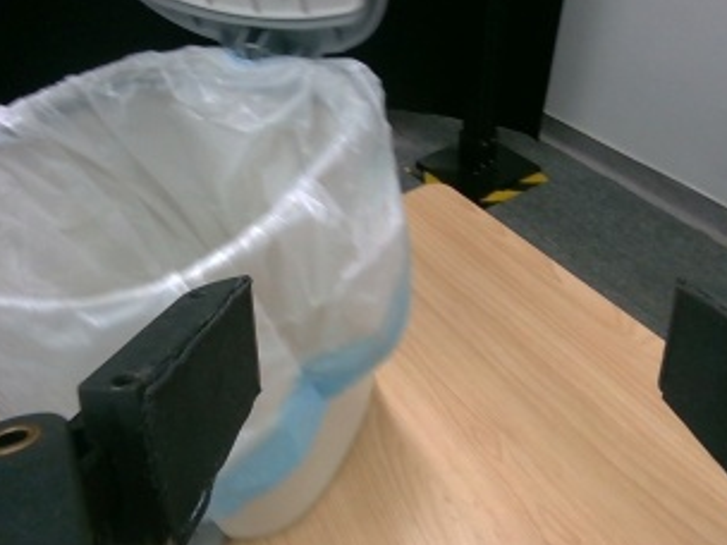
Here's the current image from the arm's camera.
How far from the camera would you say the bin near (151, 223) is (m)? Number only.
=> 0.374
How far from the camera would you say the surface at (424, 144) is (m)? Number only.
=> 1.812
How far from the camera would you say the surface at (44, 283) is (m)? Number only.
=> 0.315
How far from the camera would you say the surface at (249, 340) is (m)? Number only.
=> 0.097
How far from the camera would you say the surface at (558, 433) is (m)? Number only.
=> 0.377
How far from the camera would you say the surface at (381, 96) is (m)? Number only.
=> 0.279
